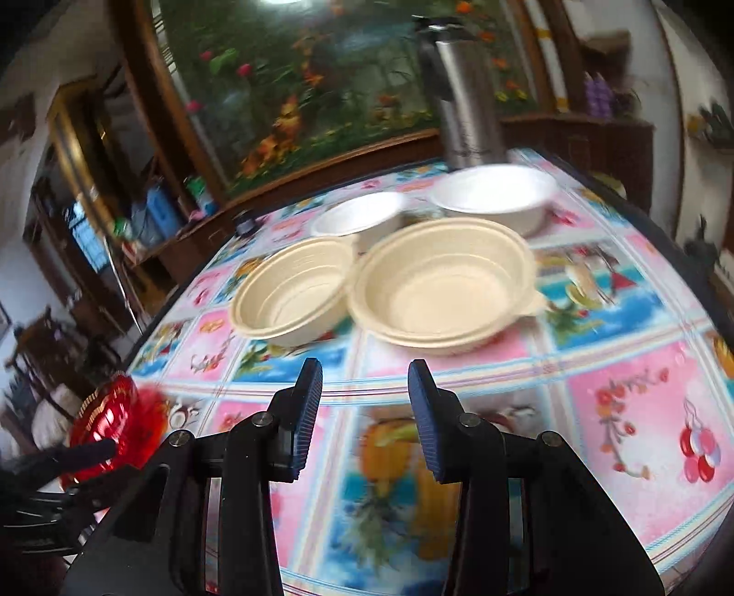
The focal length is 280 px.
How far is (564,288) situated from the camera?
189 millimetres

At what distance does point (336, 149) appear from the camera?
113.8 cm

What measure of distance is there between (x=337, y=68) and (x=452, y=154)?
37.37 inches

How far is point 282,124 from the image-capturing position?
1.107 metres

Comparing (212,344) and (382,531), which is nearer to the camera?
(382,531)

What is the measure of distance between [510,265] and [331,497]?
20.4 centimetres

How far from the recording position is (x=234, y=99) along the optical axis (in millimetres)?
1036

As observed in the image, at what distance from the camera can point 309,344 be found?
24.6cm

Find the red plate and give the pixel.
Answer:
(115, 422)

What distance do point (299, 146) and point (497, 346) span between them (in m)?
1.300

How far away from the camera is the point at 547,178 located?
0.852 feet

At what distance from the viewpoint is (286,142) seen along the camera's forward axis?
1.162 meters

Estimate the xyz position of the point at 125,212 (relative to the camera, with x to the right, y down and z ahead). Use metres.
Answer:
(-1.772, -0.672, 1.494)

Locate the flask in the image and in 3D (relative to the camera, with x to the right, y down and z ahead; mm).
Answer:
(464, 101), at (151, -302, 331)

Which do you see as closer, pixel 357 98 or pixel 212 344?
pixel 212 344

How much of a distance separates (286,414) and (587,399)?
16.1cm

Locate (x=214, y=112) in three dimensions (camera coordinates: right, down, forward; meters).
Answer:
(-0.777, -0.986, 1.088)

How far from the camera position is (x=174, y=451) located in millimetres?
58

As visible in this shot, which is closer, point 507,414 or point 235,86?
point 507,414
